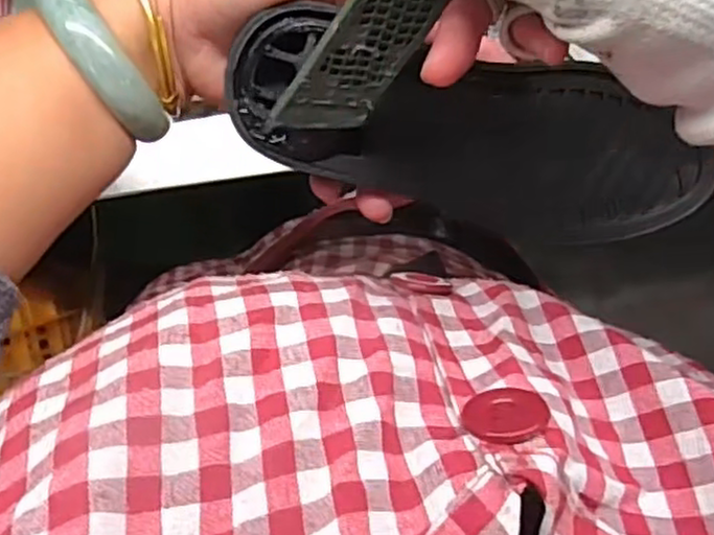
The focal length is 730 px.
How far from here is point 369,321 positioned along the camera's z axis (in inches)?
8.90

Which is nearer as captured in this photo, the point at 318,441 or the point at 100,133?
the point at 318,441

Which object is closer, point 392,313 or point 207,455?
point 207,455

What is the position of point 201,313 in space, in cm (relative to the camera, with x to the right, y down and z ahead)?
(-4.5, 1.3, 21.7)

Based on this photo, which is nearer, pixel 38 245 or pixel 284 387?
pixel 284 387

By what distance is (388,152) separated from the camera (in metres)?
0.287

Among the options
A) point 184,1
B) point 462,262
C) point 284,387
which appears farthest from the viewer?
point 462,262

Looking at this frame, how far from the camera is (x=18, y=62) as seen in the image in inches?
9.89

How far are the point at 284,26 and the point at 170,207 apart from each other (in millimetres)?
482

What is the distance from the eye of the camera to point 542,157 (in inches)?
11.81

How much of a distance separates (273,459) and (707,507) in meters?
0.122

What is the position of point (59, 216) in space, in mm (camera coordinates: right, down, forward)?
(-108, -19, 271)

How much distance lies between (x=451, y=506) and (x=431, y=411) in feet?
0.119

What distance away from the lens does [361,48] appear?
0.228 m

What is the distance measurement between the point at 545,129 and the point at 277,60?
0.370 feet

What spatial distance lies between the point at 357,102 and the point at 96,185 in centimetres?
10.5

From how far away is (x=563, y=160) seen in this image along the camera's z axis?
11.83 inches

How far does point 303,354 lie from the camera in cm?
20.9

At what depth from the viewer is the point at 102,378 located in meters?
0.195

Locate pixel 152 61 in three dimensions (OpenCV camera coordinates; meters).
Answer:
(-0.074, -0.075, 0.266)

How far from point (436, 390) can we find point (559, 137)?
0.136 metres

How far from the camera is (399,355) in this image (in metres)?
0.217

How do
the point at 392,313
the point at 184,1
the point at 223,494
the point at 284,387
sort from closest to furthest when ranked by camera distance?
the point at 223,494, the point at 284,387, the point at 392,313, the point at 184,1
